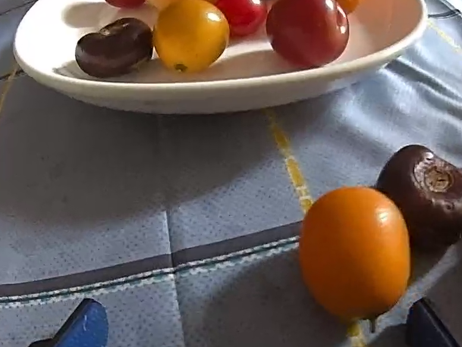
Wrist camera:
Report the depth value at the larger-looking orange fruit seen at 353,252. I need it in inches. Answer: 3.7 inches
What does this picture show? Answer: It shows colourful small fruit-like items in a white dish and on a striped blue-grey cloth, with gripper tips at the bottom edge.
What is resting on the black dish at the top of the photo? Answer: The dish is white, and it holds small, shiny fruit-like items.
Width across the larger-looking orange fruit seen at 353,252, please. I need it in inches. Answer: 1.3 inches
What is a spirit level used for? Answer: It is used to check whether a surface is perfectly horizontal or vertical.
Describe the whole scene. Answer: A white dish holding small, shiny red, yellow and dark brown items sits on a blue-grey cloth with dark and yellow stripes. In front of it, an orange fruit-like item and a dark brown rounded object lie on the cloth. Blue and dark gripper tips show at the bottom edge.
